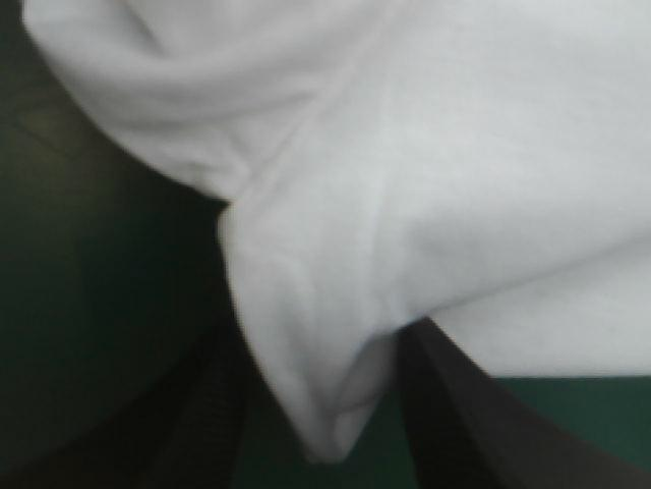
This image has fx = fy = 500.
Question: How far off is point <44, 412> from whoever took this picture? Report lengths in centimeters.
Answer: around 12.2 cm

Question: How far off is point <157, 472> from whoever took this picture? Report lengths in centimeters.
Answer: around 6.1 cm

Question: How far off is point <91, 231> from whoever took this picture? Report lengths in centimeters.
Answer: around 10.8 cm

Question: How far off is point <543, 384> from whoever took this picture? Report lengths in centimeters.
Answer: around 12.9 cm

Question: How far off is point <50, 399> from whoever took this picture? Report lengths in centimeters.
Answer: around 12.1 cm

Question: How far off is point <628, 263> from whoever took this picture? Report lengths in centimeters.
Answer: around 12.3 cm

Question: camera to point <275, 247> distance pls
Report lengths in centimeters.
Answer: around 10.3 cm

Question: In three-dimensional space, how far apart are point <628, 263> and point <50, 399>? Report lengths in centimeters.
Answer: around 14.2 cm

